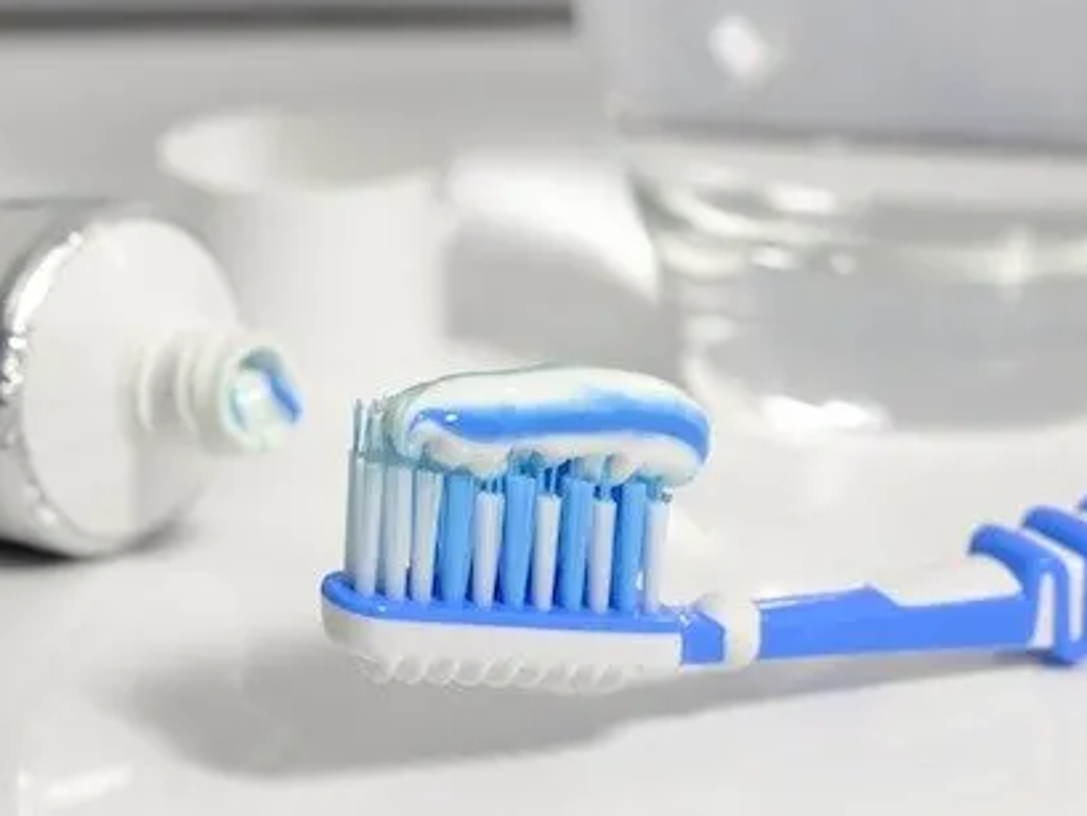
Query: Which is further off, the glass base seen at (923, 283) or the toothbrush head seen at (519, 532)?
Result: the glass base
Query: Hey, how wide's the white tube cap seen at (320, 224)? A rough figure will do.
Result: 0.02 m
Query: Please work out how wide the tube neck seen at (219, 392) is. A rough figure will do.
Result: 0.01 m
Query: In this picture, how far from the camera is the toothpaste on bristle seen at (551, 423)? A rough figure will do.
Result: 0.31 m
